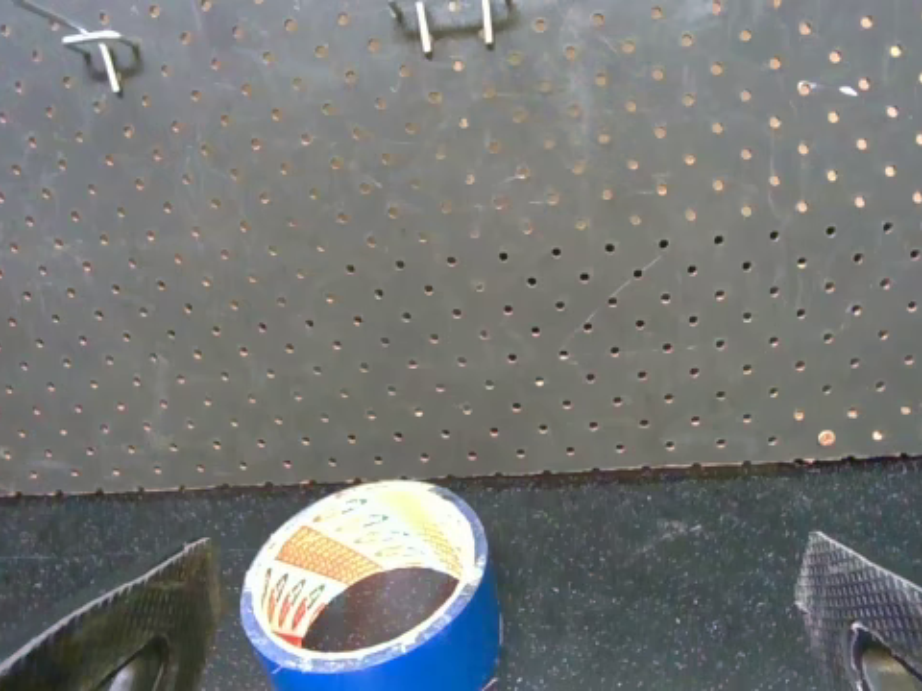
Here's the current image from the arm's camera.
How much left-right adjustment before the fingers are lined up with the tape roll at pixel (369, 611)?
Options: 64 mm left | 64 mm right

64 mm left

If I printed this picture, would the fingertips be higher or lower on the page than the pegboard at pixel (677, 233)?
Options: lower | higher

lower

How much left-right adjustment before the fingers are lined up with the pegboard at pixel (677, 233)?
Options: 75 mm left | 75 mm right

75 mm right

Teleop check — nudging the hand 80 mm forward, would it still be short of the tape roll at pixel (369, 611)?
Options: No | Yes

Yes

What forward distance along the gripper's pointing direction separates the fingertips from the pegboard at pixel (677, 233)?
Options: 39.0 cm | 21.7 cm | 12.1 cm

21.7 cm

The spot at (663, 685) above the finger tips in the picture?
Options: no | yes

no

